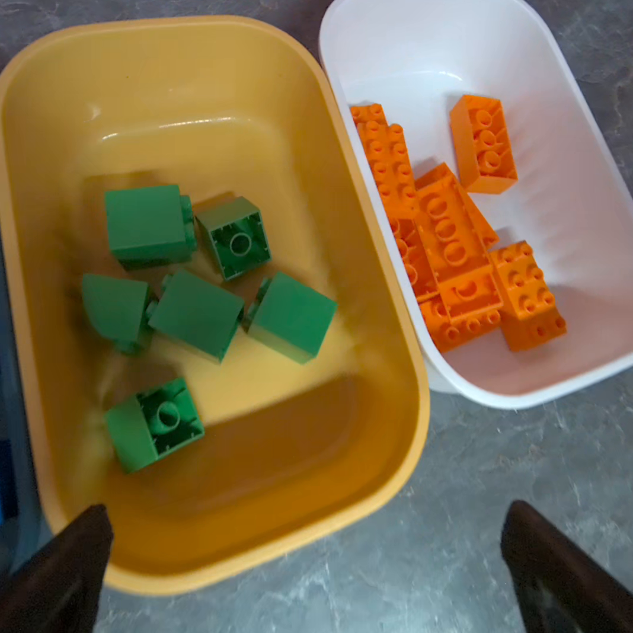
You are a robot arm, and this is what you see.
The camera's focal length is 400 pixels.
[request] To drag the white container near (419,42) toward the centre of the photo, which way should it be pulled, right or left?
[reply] Left
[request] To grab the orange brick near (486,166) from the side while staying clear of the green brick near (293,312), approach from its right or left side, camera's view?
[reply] Right
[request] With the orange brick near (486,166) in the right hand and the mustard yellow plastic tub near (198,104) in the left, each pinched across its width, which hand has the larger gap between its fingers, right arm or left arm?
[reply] Left arm
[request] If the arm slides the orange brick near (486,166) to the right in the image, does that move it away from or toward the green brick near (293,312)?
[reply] Away from
